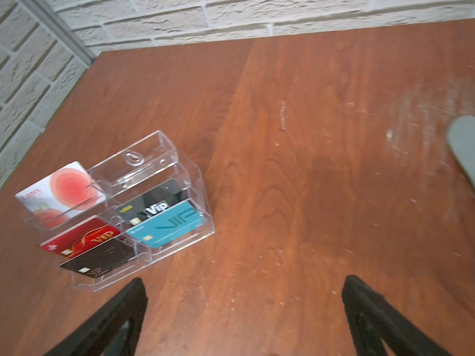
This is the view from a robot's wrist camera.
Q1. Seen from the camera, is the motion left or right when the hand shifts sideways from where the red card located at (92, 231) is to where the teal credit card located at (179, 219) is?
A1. right

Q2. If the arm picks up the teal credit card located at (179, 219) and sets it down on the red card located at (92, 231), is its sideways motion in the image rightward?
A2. no

